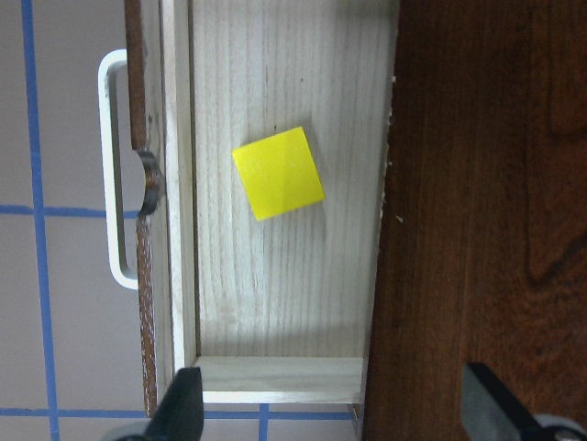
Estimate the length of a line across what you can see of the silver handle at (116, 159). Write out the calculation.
True size ≈ 15.7 cm
Opposite edges: (111, 52), (122, 285)
Size in the image = sqrt((122 - 111)^2 + (285 - 52)^2) = 233 px
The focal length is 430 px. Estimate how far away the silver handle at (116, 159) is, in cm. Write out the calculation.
Distance from the camera = focal length * true size / size in the image = 430 * 15.7 / 233 = 29.0 cm
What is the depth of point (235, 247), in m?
0.334
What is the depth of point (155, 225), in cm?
26.6
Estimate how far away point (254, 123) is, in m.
0.316
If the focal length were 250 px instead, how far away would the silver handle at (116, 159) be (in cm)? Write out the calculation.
Distance from the camera = focal length * true size / size in the image = 250 * 15.7 / 233 = 16.8 cm
